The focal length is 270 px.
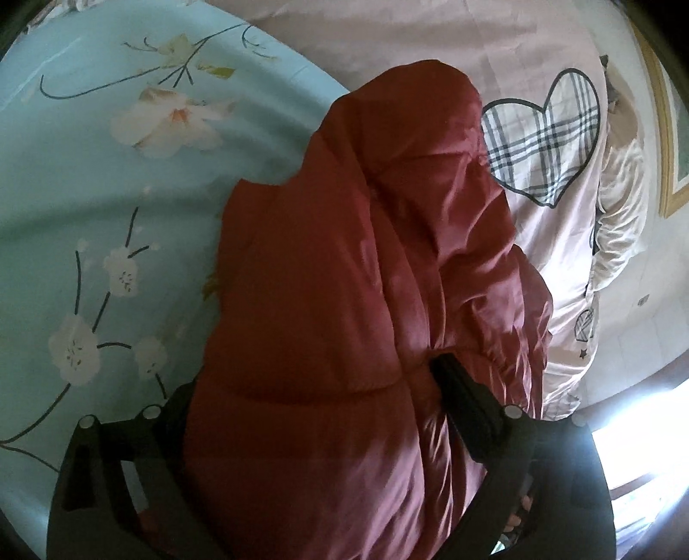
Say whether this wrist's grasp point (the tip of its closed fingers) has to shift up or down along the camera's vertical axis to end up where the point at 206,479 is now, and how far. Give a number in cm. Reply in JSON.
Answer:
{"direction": "down", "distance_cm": 1.9}

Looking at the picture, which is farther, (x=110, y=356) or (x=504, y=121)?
(x=504, y=121)

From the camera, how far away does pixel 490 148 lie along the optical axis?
22.0 centimetres

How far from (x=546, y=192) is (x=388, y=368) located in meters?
0.339

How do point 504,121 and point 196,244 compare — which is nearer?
point 196,244

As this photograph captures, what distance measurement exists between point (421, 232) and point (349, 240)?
37mm

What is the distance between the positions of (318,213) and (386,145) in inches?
1.65

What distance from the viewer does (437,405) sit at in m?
0.085

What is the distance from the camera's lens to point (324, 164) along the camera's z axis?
95mm

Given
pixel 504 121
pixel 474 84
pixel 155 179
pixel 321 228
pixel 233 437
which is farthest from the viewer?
pixel 504 121

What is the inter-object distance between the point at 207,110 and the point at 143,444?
170 mm

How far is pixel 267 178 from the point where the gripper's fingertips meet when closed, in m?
0.109

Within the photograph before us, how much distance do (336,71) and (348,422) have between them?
0.262 meters

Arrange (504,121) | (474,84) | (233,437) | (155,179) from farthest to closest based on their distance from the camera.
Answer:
(504,121), (474,84), (155,179), (233,437)

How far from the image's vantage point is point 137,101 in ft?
0.306

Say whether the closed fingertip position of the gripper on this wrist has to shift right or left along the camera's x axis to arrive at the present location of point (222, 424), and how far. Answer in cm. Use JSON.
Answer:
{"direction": "left", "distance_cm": 3.0}

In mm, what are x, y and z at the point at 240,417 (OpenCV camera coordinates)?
(-25, 37, 63)

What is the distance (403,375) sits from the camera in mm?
85

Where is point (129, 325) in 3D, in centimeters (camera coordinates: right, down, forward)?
(-8.8, 1.9, 9.0)

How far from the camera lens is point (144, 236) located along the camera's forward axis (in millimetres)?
102

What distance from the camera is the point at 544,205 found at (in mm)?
263

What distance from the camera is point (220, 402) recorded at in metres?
0.065

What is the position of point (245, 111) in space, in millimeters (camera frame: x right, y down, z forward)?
(-57, -113, 143)

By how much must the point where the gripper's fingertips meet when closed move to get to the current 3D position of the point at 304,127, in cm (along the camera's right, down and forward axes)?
(-2.0, -14.8, 4.0)

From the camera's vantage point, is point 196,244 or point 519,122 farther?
point 519,122

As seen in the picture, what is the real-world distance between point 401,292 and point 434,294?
2.1 cm

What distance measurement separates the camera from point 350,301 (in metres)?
0.077
